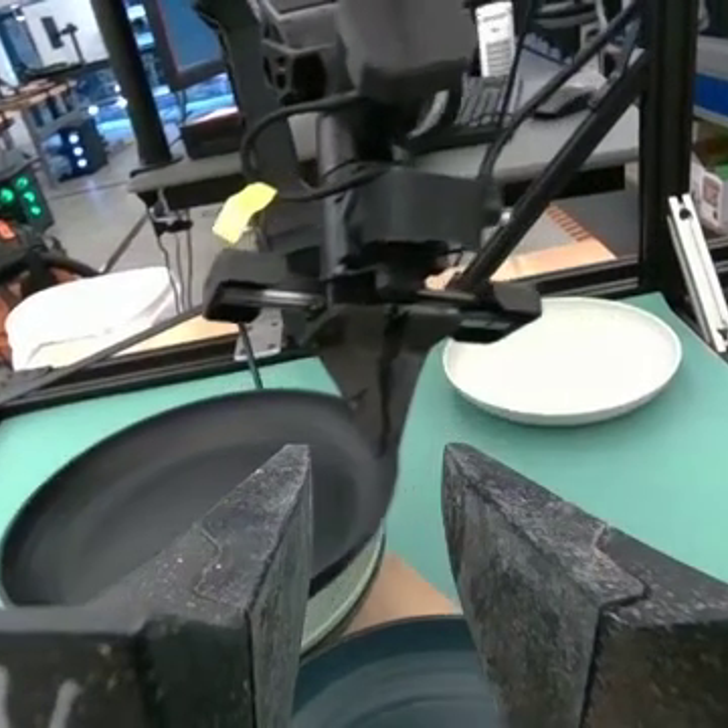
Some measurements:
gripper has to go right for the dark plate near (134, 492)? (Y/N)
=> N
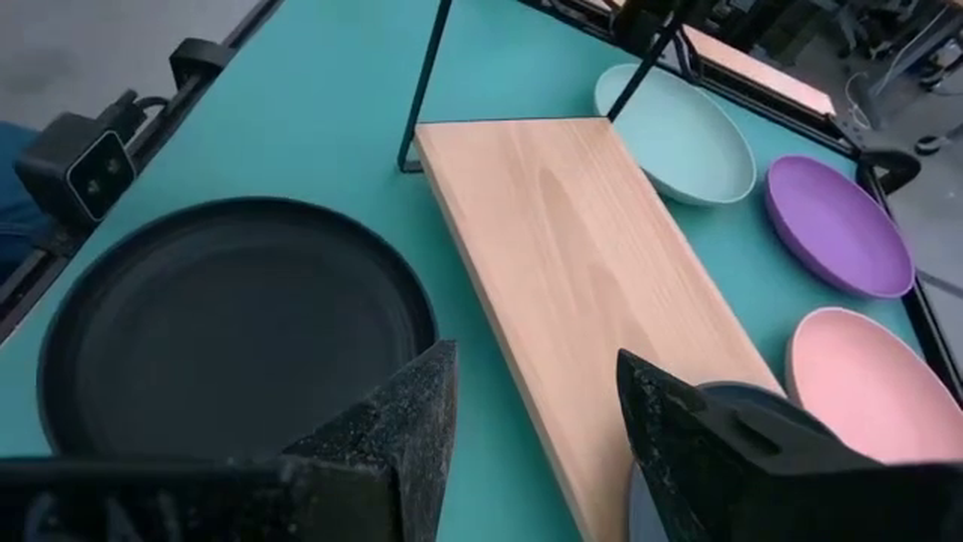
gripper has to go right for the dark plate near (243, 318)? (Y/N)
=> N
